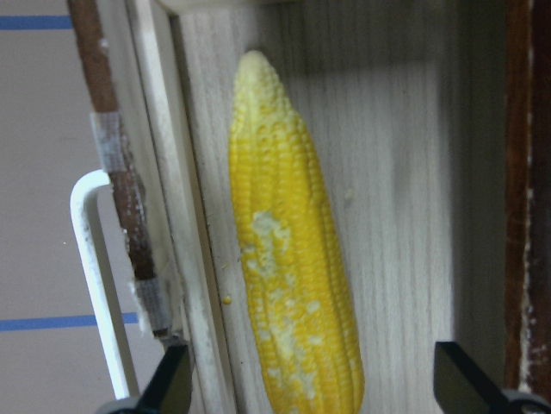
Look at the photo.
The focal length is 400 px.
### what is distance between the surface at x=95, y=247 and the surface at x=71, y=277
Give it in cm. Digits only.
18.4

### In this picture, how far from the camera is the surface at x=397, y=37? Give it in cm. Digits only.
20.6

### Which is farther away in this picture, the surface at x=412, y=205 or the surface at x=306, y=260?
surface at x=412, y=205

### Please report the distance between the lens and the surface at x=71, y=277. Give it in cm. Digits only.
33.7

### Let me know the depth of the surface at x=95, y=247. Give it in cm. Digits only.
18.2

